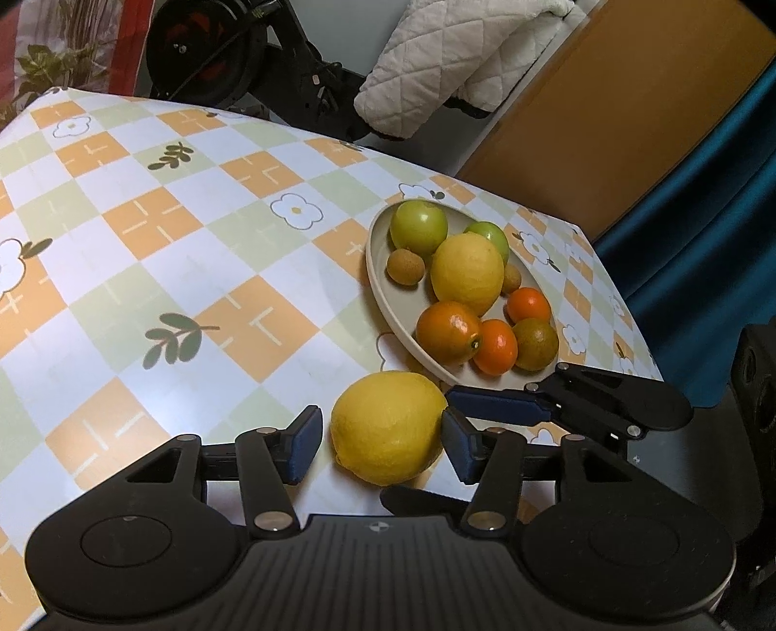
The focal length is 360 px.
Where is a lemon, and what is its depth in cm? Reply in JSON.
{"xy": [388, 426], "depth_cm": 15.0}
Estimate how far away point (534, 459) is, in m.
0.10
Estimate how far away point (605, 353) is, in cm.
40.5
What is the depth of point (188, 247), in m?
0.21
